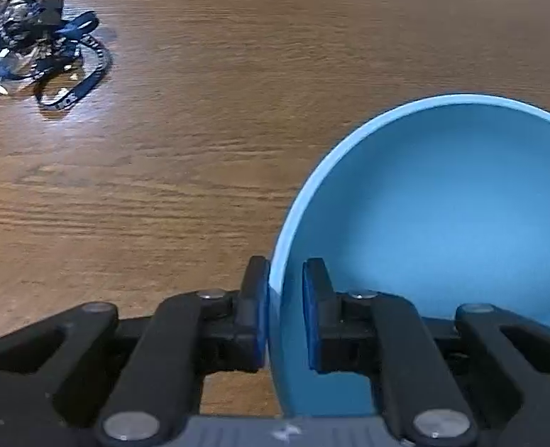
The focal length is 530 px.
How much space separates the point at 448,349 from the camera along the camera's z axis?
96mm

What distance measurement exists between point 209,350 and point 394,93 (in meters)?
0.347

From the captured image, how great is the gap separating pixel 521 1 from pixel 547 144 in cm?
39.2

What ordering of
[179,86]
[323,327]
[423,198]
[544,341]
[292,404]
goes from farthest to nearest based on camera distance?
1. [179,86]
2. [423,198]
3. [292,404]
4. [323,327]
5. [544,341]

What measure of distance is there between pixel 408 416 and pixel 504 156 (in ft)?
0.495

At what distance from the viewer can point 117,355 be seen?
0.094 metres

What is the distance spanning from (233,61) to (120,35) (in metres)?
0.098

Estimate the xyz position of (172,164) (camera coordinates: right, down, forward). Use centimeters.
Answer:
(-7.1, -4.0, 36.1)

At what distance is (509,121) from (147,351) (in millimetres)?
153

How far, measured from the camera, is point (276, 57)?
0.408 meters

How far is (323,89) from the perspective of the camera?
1.313 ft

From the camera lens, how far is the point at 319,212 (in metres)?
0.167

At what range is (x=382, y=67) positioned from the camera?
0.416 metres

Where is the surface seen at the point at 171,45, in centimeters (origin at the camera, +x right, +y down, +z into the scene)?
(-8.4, -14.0, 40.2)

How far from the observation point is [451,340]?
96 mm

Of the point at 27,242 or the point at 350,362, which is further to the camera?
the point at 27,242

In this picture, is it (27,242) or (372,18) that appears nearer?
(27,242)

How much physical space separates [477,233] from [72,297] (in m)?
0.242

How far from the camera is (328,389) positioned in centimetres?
15.8

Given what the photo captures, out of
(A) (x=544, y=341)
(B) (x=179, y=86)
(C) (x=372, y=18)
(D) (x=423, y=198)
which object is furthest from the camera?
(C) (x=372, y=18)

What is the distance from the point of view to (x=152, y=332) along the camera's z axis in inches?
3.54

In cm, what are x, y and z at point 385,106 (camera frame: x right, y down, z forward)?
(8.6, -9.0, 40.0)

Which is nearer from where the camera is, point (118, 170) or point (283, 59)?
point (118, 170)
